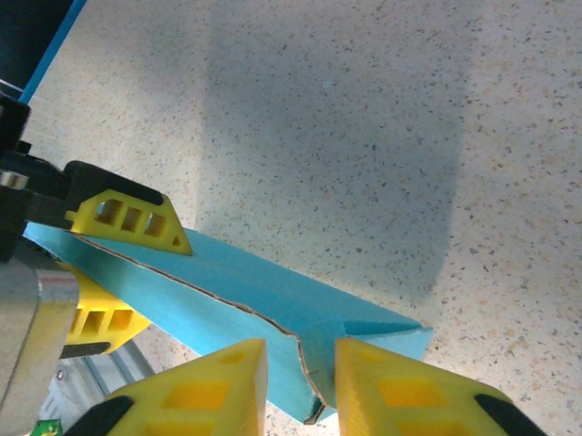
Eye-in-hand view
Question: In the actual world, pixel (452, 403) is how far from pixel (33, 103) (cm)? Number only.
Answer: 66.5

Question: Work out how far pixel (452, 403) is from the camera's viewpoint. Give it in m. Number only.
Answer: 0.060

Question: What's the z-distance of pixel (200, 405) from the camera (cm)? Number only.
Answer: 7.4

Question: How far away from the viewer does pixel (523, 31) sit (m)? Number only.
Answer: 0.232

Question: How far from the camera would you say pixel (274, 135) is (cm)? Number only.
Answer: 31.1

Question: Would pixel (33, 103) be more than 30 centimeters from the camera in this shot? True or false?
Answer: True

